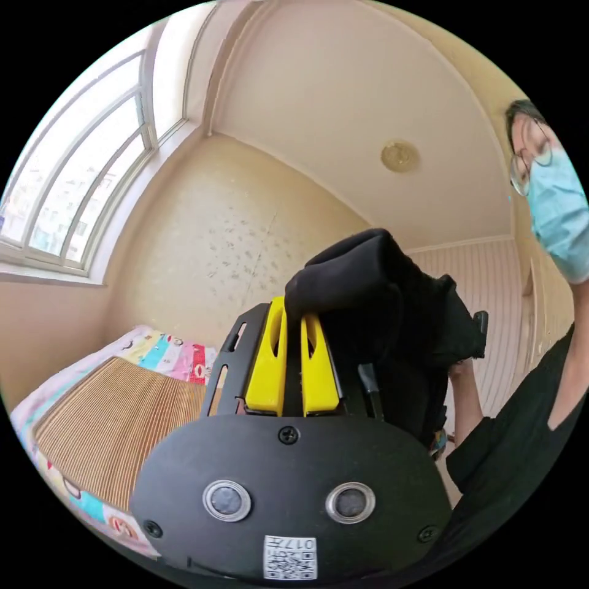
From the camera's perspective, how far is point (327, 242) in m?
2.12

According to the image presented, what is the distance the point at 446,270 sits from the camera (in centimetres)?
233.5

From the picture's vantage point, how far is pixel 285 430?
4.7 centimetres

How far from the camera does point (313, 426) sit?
48mm
